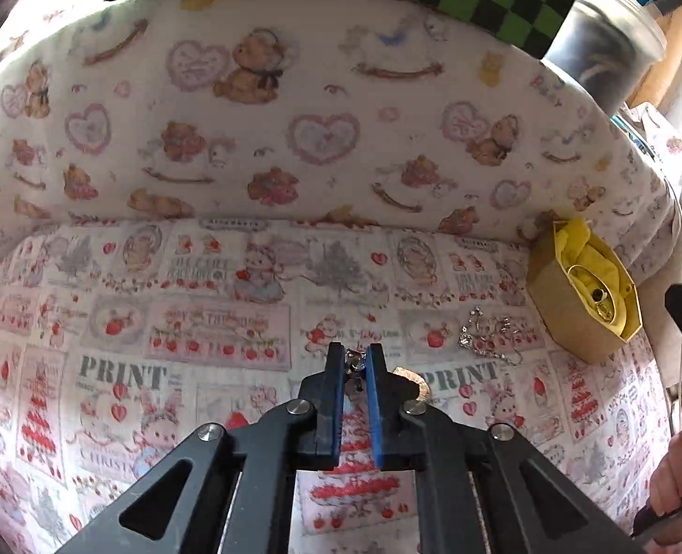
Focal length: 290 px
<question>need distance the gold box at pixel (568, 320) to the surface at (283, 137)
Report lengths in inches. Don't guess: give 'can't see it' if it isn't shown.</question>
<answer>8.4</answer>
